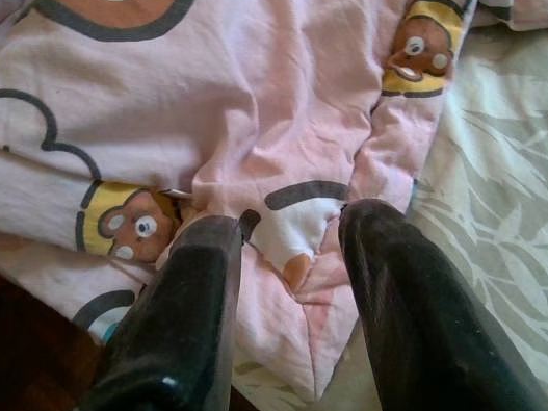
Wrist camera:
between point (34, 388) and point (171, 90) which is further from camera
It's point (34, 388).
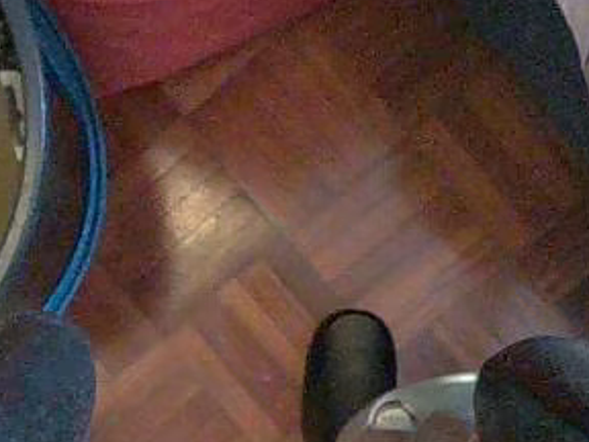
between point (260, 99) and the black bin at (39, 142) which is further from camera
It's point (260, 99).
